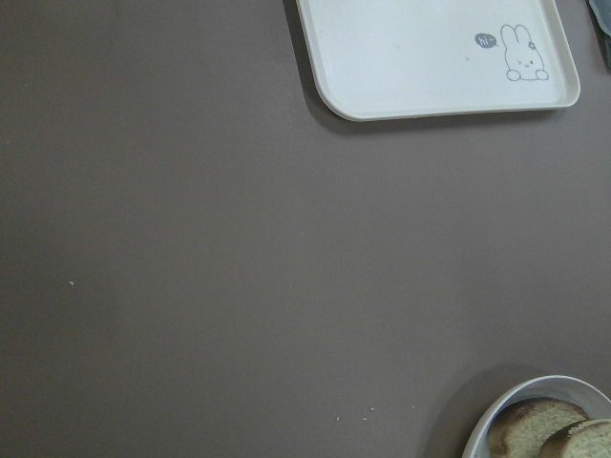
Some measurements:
What's the camera depth reading for the spot at (534, 119)?
44.3 cm.
depth from camera for the spot at (332, 48)
37.0 cm.
How far is the spot at (172, 291) from the spot at (332, 48)?
23.5 cm.
Tell me how far into the scene the spot at (64, 348) sits, measured from the camera.
26.1 cm.
Depth to the spot at (322, 424), please.
30.7 cm.
Tell me the distance from the viewpoint to the spot at (251, 214).
31.8 cm.
Say the depth of the spot at (154, 176).
29.9 cm.
